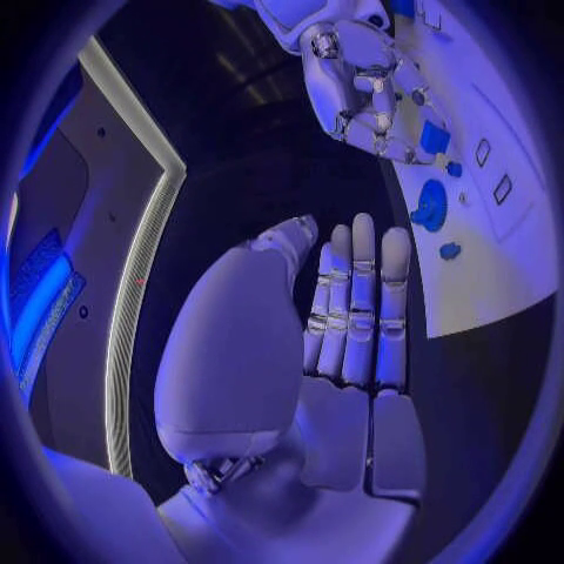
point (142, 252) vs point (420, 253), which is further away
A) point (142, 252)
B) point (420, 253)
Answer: A
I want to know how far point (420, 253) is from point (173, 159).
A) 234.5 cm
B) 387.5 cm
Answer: A
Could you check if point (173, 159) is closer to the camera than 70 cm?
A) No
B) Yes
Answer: A
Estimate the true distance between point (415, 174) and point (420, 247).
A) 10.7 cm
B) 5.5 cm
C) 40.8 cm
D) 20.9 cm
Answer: A
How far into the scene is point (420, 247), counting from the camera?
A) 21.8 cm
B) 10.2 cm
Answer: A
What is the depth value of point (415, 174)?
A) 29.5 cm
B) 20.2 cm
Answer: B
